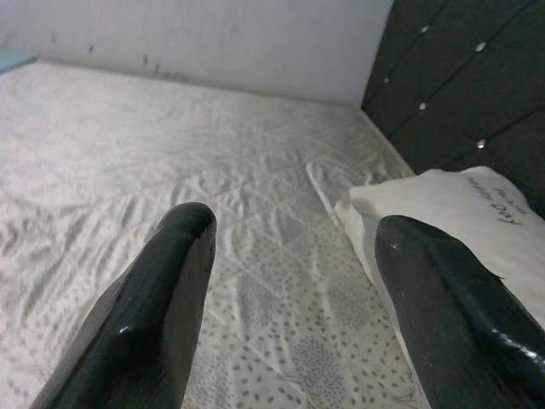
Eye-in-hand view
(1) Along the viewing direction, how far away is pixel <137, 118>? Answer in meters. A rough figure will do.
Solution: Approx. 0.98 meters.
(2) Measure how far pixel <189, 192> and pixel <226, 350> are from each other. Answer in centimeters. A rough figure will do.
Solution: Approx. 37 centimeters.
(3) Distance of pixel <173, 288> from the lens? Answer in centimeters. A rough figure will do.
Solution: Approx. 7 centimeters.
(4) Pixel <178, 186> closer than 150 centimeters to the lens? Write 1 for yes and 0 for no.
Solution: 1
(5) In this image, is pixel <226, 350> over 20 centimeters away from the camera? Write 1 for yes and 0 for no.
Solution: 1
